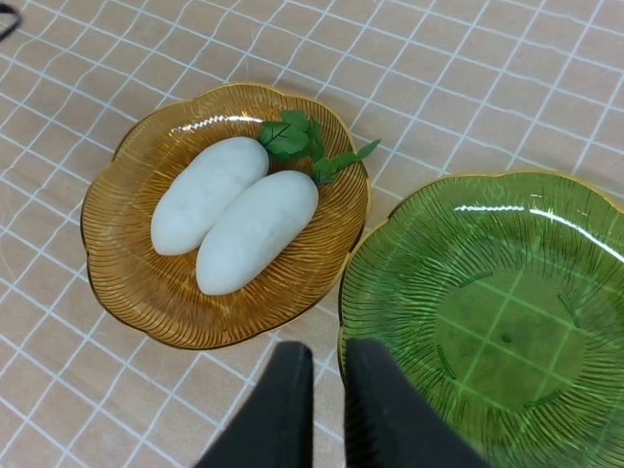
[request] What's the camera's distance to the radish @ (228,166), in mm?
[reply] Roughly 520 mm.
